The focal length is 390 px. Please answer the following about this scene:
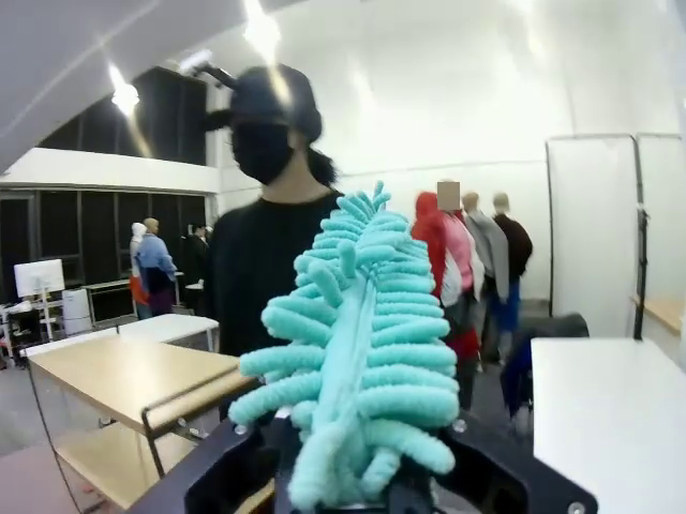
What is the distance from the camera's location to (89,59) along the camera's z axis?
5.576ft

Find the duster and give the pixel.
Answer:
[349, 359]

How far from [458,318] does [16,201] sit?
21.342 feet

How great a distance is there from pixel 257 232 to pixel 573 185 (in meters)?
3.17

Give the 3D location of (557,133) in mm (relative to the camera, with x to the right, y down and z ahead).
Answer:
(3116, -1927, 4771)

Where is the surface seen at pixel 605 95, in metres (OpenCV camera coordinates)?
(3.916, -2.547, 4.419)

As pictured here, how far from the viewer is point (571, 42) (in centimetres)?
443.4

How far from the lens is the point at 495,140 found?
5.09 m

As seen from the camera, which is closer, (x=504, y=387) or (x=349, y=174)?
(x=504, y=387)

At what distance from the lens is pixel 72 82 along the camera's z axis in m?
1.91

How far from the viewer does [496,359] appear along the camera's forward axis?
130.49 inches

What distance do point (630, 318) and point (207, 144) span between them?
25.459 ft

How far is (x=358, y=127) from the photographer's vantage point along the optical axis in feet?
18.74

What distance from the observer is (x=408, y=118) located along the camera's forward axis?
5440 millimetres

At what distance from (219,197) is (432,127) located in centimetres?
474.4

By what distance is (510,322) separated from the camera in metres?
3.15

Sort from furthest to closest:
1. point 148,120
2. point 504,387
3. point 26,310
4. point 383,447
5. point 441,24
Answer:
point 148,120, point 441,24, point 26,310, point 504,387, point 383,447

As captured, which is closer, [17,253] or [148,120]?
[17,253]
